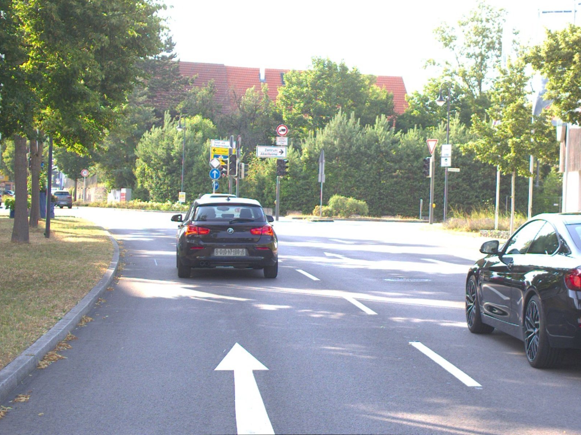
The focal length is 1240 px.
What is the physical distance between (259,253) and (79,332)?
7.97 metres

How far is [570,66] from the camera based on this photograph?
2427 centimetres

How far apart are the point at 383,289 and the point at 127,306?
502cm

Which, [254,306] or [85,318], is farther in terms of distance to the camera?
[254,306]

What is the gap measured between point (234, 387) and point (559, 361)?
2719mm

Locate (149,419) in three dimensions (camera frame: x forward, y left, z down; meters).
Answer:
(8.42, 0.95, 1.36)

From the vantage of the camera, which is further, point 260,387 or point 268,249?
point 268,249

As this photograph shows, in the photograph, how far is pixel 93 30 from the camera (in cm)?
1853

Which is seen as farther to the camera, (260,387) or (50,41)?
(50,41)

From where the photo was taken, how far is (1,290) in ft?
55.6

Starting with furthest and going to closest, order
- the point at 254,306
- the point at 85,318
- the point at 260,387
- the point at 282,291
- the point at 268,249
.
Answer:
the point at 268,249 → the point at 282,291 → the point at 254,306 → the point at 85,318 → the point at 260,387

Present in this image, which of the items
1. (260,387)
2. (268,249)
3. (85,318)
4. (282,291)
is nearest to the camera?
(260,387)

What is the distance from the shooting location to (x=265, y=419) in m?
8.42

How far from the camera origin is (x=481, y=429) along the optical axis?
8181 mm

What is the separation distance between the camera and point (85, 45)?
60.2ft

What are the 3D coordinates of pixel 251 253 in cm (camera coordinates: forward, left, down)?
(2115, 66, 61)

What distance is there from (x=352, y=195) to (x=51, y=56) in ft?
175

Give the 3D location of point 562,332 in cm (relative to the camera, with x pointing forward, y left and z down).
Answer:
(1043, -228, 96)

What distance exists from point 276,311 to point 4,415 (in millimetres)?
7968

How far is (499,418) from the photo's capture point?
28.1 ft

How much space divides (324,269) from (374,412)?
1648 centimetres

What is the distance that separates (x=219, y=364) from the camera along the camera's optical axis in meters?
11.0

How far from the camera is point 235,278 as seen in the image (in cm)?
2198
